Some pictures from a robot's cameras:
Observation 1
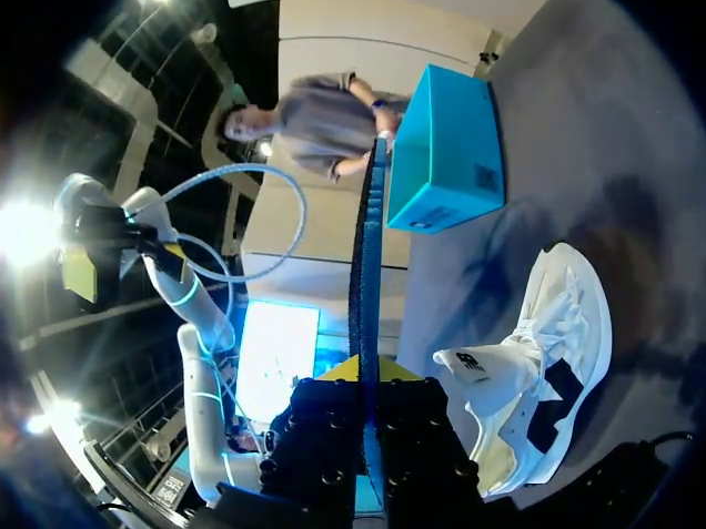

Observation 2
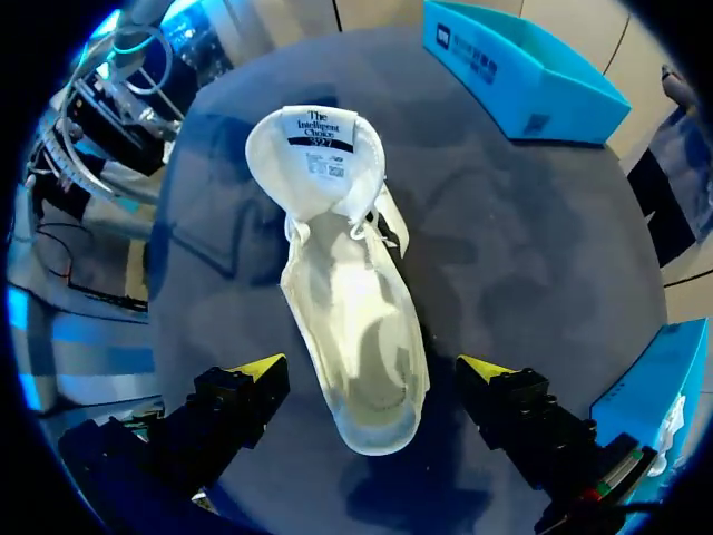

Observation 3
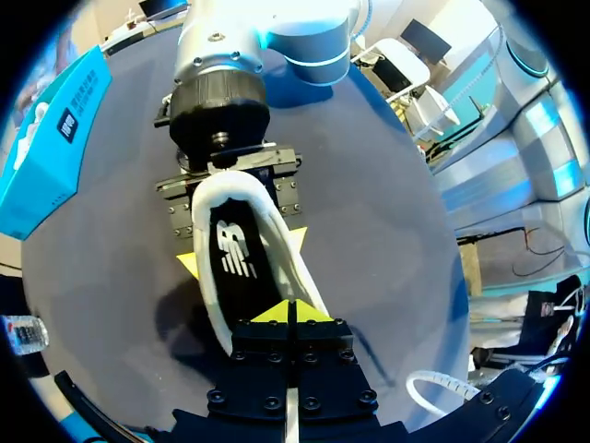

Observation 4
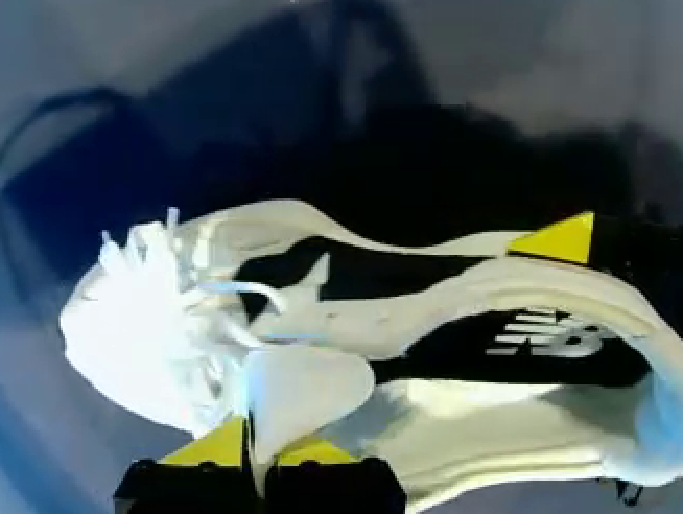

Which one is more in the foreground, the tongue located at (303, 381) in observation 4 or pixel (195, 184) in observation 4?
the tongue located at (303, 381) in observation 4
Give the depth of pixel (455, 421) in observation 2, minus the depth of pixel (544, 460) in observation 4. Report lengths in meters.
0.06 m
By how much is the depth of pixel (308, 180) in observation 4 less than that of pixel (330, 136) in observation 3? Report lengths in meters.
0.06 m
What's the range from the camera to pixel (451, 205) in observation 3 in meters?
approximately 0.51 m
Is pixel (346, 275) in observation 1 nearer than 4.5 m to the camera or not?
yep
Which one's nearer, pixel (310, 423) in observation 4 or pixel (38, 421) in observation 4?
pixel (310, 423) in observation 4
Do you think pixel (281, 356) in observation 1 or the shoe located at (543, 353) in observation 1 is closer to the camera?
the shoe located at (543, 353) in observation 1
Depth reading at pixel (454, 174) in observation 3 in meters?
approximately 0.48 m
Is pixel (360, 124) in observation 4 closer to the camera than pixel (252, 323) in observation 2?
yep
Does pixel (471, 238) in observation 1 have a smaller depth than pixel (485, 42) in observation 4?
nope
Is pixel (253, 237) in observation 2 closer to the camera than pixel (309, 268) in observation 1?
yep
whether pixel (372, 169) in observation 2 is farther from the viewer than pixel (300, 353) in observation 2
nope
